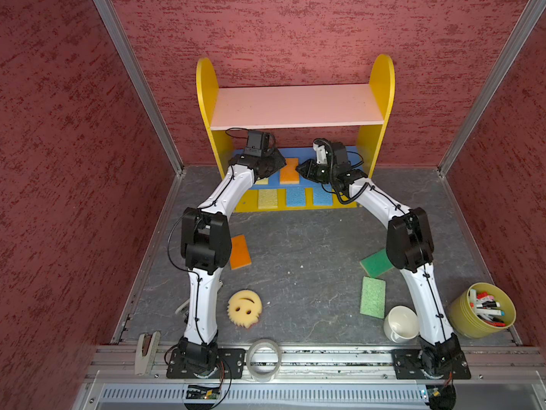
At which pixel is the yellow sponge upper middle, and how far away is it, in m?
(267, 198), 1.102 m
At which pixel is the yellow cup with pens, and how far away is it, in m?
(484, 310), 0.767 m
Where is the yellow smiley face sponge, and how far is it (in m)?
(246, 303), 0.827 m
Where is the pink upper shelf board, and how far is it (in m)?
(311, 106), 0.832 m
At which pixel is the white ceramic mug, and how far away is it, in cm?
(401, 323), 81.9 cm
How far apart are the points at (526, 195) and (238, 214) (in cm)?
94.9
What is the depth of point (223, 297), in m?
0.869
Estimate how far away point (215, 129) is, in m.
0.779
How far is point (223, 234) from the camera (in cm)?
58.0
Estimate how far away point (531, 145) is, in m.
0.813
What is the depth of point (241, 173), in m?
0.693
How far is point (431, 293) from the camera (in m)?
0.645
